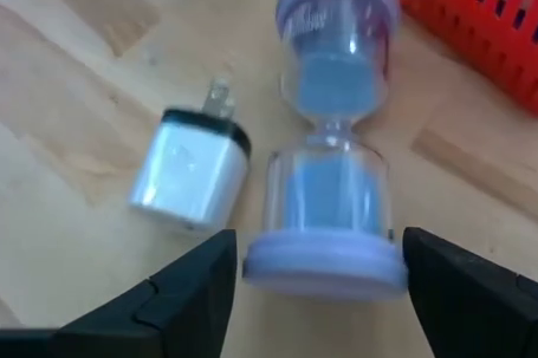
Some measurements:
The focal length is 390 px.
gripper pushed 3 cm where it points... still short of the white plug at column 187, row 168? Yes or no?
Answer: No
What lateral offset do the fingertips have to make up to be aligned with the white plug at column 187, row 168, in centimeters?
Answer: The TCP must translate sideways to align with the white plug at column 187, row 168, by 4.2 cm to the left.
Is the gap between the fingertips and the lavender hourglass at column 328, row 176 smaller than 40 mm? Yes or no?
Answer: Yes
